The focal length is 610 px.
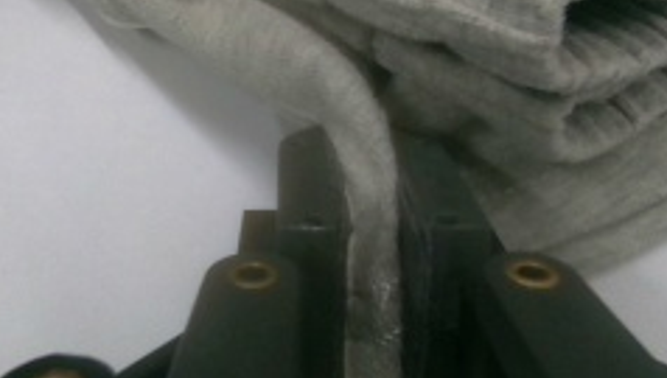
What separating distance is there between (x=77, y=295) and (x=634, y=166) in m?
0.10

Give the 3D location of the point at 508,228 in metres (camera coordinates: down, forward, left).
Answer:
(0.006, 0.096, -0.027)

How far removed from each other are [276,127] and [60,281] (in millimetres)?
55

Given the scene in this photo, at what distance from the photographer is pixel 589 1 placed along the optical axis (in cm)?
10.4

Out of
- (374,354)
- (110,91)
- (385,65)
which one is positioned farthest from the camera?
(110,91)

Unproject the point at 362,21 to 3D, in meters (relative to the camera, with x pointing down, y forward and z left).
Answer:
(-0.031, 0.111, -0.005)

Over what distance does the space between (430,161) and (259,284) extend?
3.7cm

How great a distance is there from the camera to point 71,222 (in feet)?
0.42

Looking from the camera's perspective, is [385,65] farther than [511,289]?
Yes

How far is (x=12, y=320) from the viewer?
12.2 cm

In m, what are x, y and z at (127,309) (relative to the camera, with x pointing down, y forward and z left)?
(0.024, 0.119, 0.041)

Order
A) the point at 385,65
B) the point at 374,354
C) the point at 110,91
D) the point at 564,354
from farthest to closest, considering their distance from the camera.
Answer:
1. the point at 110,91
2. the point at 385,65
3. the point at 374,354
4. the point at 564,354

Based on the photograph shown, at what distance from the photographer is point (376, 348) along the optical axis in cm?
8.8

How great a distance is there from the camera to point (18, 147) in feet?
0.45

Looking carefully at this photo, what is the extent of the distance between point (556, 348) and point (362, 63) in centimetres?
6.7

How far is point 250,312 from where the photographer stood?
66 mm

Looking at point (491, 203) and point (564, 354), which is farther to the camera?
point (491, 203)

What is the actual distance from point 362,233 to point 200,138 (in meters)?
0.06

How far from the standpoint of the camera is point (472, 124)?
10.3 centimetres

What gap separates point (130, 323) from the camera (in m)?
0.12

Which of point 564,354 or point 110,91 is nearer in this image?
point 564,354

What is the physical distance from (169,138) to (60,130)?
28 millimetres

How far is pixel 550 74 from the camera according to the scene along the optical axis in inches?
3.49
